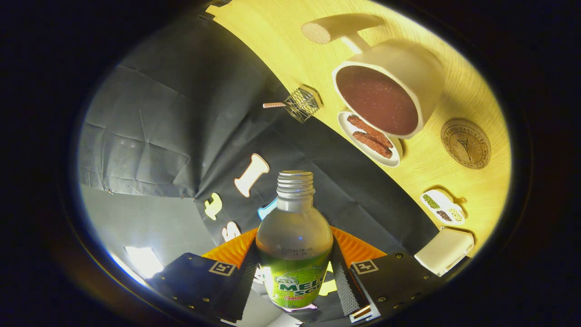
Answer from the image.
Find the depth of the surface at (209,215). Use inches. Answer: 42.1
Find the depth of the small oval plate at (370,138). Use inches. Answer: 11.5
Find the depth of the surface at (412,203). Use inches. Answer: 16.6
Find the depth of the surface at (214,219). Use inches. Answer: 40.2
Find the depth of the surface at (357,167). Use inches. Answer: 22.1
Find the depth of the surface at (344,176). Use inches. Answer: 23.0
